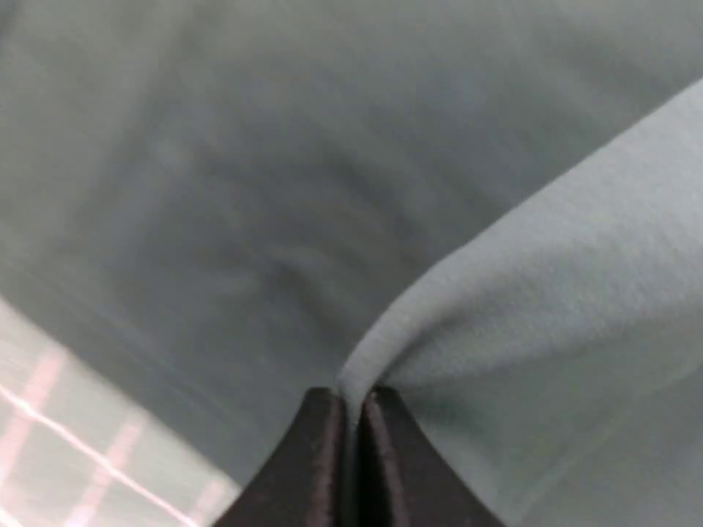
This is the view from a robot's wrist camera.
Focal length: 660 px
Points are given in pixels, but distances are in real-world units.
| Euclidean distance pixel (137, 362) to pixel (56, 383) | 0.035 m |
| pixel (56, 383) observed depth | 0.247 m |
| pixel (137, 362) or pixel (302, 465) farther away | pixel (137, 362) |
| real distance pixel (295, 307) to pixel (478, 154) | 0.079 m |
| sensor-to-pixel (478, 154) distance | 0.210 m |
| depth reading for pixel (463, 99) | 0.208 m |
| estimated depth of pixel (192, 36) | 0.213 m |
